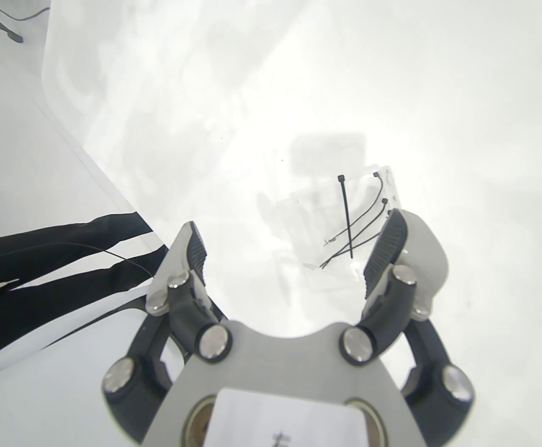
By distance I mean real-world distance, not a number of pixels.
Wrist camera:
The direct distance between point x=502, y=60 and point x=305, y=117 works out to fourteen centimetres.
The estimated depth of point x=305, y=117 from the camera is eighteen centimetres.
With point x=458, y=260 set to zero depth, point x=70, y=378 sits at six centimetres.
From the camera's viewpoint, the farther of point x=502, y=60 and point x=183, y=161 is point x=183, y=161.
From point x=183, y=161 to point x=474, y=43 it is twenty-nine centimetres.
